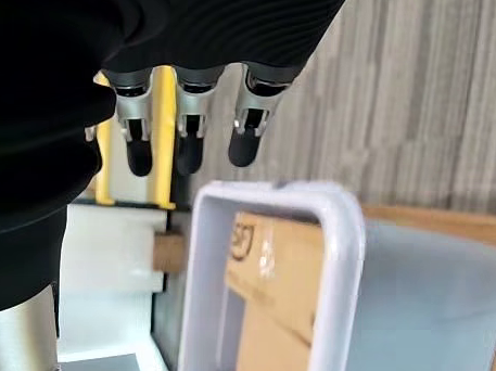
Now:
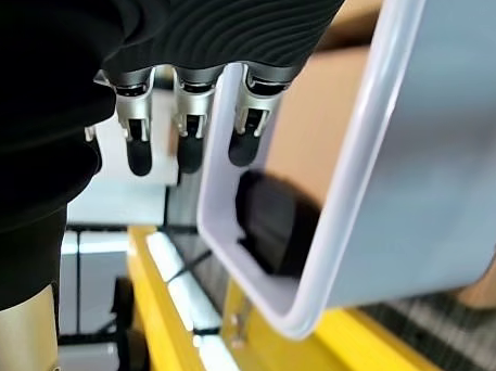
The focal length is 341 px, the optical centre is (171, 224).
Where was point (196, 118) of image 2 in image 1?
on the gripper
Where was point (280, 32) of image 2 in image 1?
on the gripper
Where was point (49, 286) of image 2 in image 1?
on the gripper
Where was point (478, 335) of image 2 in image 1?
out of view
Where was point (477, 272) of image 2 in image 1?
out of view
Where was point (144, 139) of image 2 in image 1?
on the gripper
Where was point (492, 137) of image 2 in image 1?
out of view
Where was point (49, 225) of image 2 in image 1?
on the gripper
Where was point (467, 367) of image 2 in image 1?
out of view
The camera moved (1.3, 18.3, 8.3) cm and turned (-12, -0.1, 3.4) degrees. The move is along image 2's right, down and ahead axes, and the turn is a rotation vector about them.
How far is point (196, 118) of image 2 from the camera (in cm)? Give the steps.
Match in image 1: it moves with the camera, so can't triangulate
Depth ≈ 16.0 cm
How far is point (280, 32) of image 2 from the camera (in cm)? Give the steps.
Match in image 1: it moves with the camera, so can't triangulate
Depth ≈ 8.4 cm
